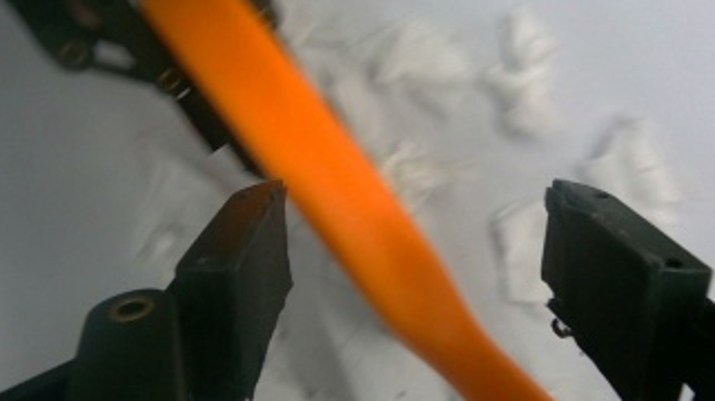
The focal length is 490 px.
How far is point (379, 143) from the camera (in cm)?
22.7
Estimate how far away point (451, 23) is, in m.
0.268
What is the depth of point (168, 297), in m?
0.069
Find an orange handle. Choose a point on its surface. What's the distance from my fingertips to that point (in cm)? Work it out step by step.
Where the fingertips would meet: at (411, 217), depth ≈ 11.2 cm
Orange handle: at (263, 99), depth ≈ 10.8 cm
Ahead = object depth - fingertip depth = 10.8 - 11.2 = -0.4 cm
Right of the fingertips ≈ -3.3 cm
Down from the fingertips ≈ -2.6 cm
Distance = √(ahead² + right² + down²) = √((-0.4)² + (-3.3)² + (-2.6)²) = 4.2 cm
